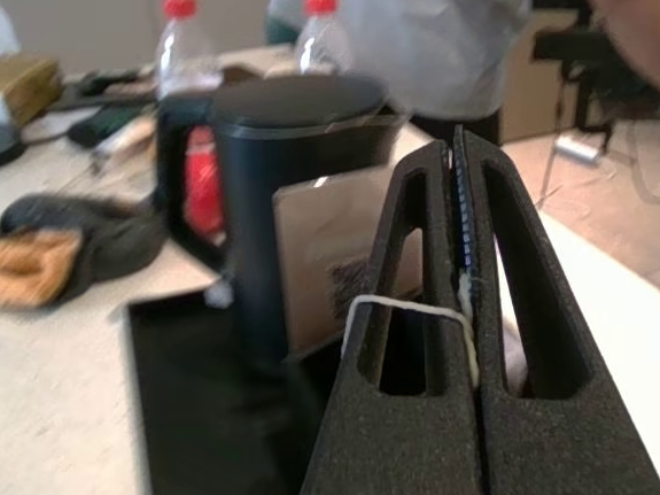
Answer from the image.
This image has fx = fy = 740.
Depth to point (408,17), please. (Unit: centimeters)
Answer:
Approx. 109 centimeters
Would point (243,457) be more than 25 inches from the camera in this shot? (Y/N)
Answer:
N
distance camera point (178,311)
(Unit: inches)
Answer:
Approx. 25 inches
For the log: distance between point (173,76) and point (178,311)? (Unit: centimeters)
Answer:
Approx. 27 centimeters
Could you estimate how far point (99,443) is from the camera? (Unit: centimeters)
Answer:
Approx. 50 centimeters
